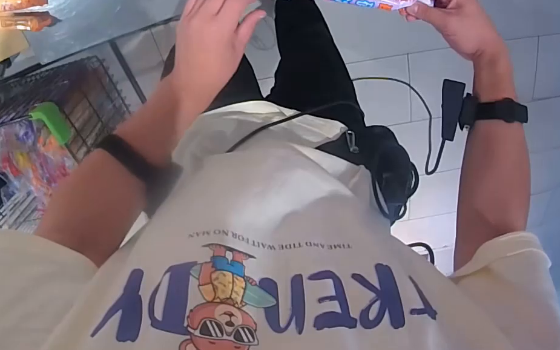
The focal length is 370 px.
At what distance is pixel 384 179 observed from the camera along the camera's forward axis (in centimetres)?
50.4

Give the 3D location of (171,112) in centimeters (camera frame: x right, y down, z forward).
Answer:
(-11.7, -6.7, 38.6)

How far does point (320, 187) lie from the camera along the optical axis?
0.379 meters

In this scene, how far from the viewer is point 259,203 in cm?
32.7

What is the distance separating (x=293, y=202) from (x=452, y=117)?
23.2cm

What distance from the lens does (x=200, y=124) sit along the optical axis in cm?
52.4

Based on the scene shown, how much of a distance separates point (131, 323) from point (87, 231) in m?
0.117

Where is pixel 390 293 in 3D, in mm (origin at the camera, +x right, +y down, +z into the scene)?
(82, 85, 250)

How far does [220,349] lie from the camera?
20.7cm

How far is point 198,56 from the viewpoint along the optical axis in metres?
0.380

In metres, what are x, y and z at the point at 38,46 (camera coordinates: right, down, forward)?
(-0.384, -0.203, 0.482)

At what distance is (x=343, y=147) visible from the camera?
1.583 feet

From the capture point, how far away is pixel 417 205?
209.2 cm

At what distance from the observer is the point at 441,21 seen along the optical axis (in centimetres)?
40.1
